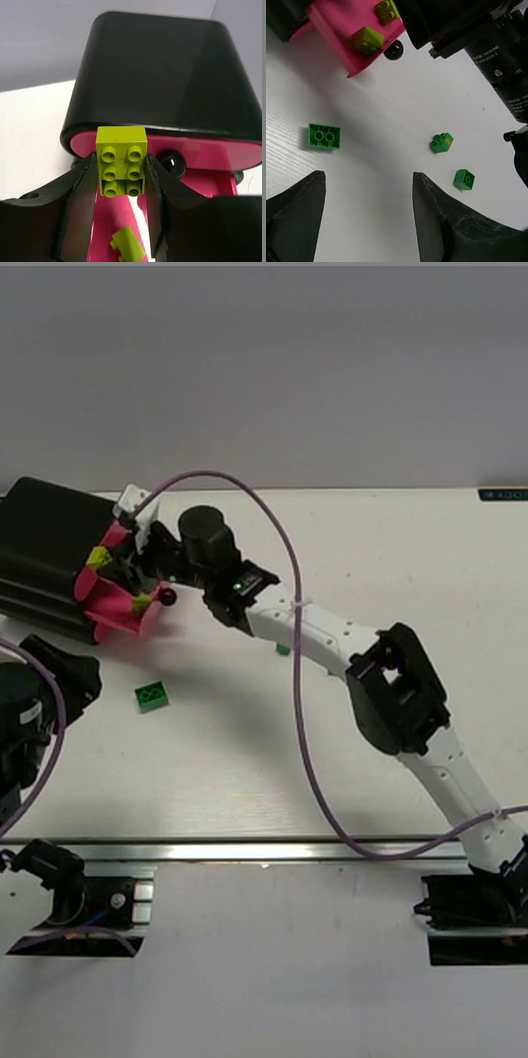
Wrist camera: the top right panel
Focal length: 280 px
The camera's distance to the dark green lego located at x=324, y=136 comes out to 40 cm.
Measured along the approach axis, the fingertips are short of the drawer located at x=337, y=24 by 28 cm.
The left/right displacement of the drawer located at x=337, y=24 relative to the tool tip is 5 cm to the left.
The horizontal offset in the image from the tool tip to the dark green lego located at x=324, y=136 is 7 cm to the left.
